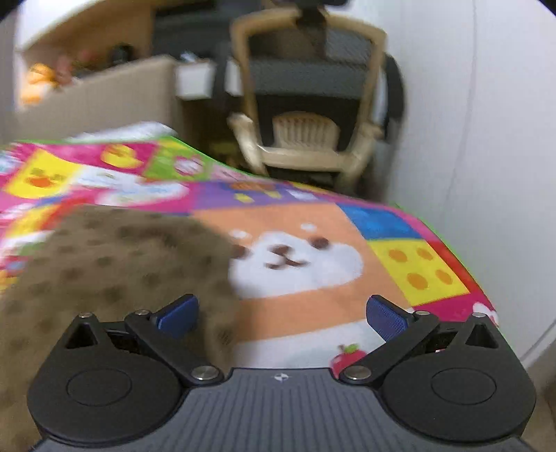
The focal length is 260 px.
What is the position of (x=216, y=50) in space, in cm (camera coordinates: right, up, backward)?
(-20.8, 58.6, -64.6)

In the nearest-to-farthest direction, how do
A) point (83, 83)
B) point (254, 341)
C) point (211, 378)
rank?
1. point (211, 378)
2. point (254, 341)
3. point (83, 83)

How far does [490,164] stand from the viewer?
1.093 ft

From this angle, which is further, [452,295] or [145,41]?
[145,41]

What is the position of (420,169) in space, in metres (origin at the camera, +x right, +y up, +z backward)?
(0.375, 0.182, -0.617)

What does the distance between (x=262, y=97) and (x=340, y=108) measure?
0.817ft

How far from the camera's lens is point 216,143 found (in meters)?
1.323

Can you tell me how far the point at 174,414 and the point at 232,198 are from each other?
0.310 metres

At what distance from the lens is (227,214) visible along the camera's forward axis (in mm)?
300

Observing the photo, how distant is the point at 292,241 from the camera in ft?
0.848

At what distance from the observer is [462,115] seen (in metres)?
0.397

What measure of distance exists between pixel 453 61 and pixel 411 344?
619 mm

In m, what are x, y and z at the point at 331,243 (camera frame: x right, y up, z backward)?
(0.049, -0.007, -0.257)

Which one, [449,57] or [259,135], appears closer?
[449,57]

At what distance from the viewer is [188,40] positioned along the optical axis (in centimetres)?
112.2

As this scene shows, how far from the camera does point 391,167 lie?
82.7 centimetres

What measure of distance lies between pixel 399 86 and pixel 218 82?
1.837 feet

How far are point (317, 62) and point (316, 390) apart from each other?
0.816 meters

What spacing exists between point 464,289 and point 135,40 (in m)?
2.062

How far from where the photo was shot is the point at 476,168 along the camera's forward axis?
1.242ft

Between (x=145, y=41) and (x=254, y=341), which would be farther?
(x=145, y=41)

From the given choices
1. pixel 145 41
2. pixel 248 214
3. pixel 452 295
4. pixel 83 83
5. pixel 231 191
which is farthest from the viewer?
pixel 145 41

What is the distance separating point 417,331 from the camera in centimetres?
7.3
